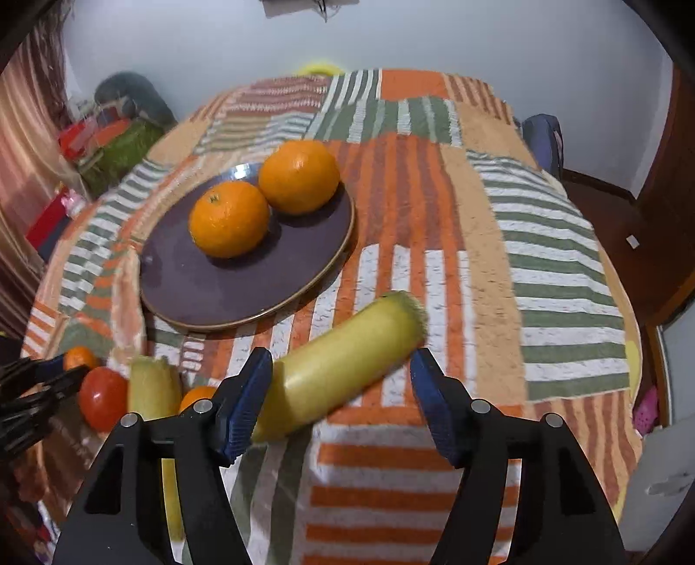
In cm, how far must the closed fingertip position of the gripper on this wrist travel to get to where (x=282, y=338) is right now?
4.7

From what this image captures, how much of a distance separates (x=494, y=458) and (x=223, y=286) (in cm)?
19.1

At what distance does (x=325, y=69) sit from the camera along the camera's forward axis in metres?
0.921

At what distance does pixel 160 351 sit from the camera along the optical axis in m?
0.162

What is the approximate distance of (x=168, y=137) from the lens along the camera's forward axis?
37.6 cm

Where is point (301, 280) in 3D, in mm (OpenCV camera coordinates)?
(-24, -5, 169)

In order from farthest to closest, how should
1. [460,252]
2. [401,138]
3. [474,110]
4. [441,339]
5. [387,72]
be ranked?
[387,72] > [474,110] > [401,138] > [460,252] > [441,339]

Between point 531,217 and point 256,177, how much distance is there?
0.267 m

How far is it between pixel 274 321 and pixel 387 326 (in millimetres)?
72

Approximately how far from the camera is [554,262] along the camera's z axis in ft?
0.541

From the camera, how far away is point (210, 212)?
0.170m

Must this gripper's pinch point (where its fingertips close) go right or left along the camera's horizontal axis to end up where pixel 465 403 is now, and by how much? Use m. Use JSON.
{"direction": "right", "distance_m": 0.039}

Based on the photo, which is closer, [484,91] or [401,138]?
[401,138]

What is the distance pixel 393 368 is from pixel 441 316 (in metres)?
0.044

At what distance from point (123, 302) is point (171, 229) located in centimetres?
8.8

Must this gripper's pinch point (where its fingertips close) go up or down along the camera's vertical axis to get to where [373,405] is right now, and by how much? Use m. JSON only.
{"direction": "down", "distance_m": 0.029}

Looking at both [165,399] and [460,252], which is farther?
[460,252]

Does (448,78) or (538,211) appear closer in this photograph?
(538,211)

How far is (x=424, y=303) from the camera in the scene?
0.542 ft

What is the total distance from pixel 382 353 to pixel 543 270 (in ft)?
0.478

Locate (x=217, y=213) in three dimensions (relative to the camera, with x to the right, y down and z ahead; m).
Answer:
(-0.085, -0.052, 0.169)

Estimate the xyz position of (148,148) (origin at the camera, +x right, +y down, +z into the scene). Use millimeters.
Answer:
(-1101, -803, 1104)

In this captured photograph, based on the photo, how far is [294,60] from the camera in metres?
0.894

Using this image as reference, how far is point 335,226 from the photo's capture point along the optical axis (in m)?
0.196

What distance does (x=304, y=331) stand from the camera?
16.0 centimetres

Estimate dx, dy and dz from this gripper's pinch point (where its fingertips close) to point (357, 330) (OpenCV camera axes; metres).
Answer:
(0.008, -0.015, 0.005)

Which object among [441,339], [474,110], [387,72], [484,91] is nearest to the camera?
[441,339]
